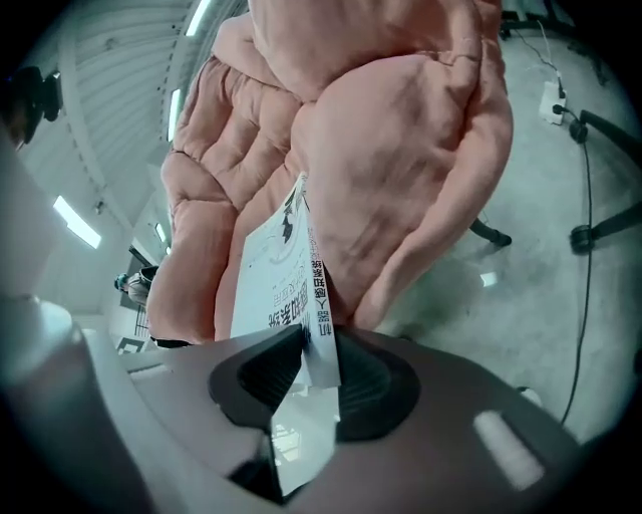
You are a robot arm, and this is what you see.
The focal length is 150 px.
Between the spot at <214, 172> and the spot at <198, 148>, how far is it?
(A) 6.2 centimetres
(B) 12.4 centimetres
(B)
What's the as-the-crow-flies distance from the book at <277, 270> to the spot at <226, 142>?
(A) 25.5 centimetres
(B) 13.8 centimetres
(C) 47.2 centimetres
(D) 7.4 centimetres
(C)
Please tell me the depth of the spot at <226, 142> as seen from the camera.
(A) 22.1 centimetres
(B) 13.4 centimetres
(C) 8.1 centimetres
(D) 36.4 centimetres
(D)
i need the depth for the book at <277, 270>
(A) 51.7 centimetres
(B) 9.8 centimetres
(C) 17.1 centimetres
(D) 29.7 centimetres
(C)
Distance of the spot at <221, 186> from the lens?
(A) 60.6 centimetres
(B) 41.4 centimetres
(B)
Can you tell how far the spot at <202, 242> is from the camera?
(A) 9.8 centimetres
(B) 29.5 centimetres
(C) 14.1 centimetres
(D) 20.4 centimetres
(B)
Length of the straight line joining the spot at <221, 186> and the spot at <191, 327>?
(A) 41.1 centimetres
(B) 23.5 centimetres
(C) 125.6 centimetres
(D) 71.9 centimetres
(A)
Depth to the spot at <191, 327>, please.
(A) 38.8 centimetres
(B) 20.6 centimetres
(B)
